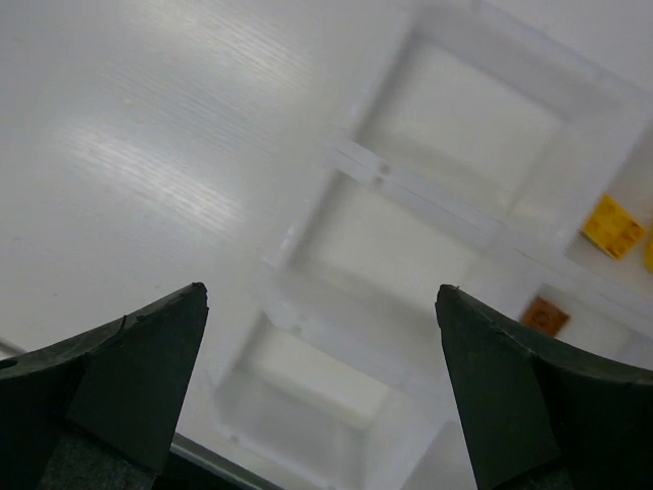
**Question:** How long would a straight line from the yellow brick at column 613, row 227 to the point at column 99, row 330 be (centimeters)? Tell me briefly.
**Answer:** About 35.1 cm, straight-line.

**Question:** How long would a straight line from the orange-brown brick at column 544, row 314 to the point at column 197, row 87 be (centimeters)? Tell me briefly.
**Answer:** About 35.4 cm, straight-line.

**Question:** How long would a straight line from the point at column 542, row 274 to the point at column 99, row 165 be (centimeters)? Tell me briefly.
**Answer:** About 37.6 cm, straight-line.

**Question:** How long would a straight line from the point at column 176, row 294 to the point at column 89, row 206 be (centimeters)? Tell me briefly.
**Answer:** About 30.1 cm, straight-line.

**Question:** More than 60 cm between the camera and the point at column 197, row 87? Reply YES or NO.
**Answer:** NO

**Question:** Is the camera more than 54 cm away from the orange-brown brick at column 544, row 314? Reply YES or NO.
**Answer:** NO

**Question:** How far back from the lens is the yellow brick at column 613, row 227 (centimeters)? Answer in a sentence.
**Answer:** That's 31.1 cm.

